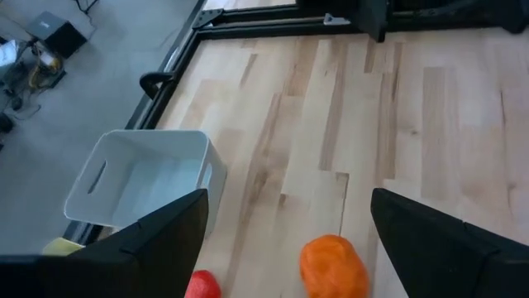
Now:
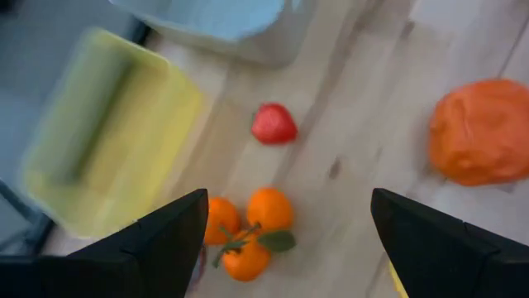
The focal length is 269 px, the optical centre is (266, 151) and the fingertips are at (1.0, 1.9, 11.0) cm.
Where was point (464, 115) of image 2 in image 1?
[309, 266]
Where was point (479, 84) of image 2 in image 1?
[314, 241]
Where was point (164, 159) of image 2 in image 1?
out of view
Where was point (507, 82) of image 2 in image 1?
[327, 239]
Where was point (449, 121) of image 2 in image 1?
[304, 270]
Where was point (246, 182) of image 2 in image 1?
out of view
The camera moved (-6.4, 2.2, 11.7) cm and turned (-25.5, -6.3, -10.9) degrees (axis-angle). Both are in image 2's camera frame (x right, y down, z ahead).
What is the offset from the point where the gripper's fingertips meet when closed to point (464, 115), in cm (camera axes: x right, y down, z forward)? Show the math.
Match in image 1: (309, 266)
Lens distortion: small
Without the rotation = (309, 266) rotated by (25.5, 6.3, 10.9) degrees = (325, 150)
Disparity in x = 325 - 464 = -139 px
Pixels from centre = 325 - 266 = 59 px
Depth = (focal length · move right - pixels from centre · move ahead) / disparity = (269 · (-6.4) - 59 · 11.7) / (-139) = (-1721.6 - 690.3) / (-139) = -2411.9 / (-139) = 17.4 cm
Right of the camera ≈ 13.0 cm
Down from the camera ≈ -2.4 cm
From the fingertips = (right, down, depth) - fingertips = (13.0, -2.4, 17.4) - (1.0, 1.9, 11.0) = (12.0, -4.3, 6.4) cm
Is that point where the fingertips would close? no
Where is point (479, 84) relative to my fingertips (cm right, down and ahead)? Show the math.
Match in image 1: (314, 241)
Lens distortion: small
Without the rotation = (314, 241) rotated by (25.5, 6.3, 10.9) degrees = (336, 129)
Disparity in x = 336 - 479 = -143 px
Pixels from centre = 336 - 266 = 70 px
Depth = (focal length · move right - pixels from centre · move ahead) / disparity = (269 · (-6.4) - 70 · 11.7) / (-143) = (-1721.6 - 819) / (-143) = -2540.6 / (-143) = 17.8 cm
Right of the camera ≈ 14.3 cm
Down from the camera ≈ -4.5 cm
From the fingertips = (right, down, depth) - fingertips = (14.3, -4.5, 17.8) - (1.0, 1.9, 11.0) = (13.3, -6.4, 6.8) cm
Is that point where the fingertips would close? no
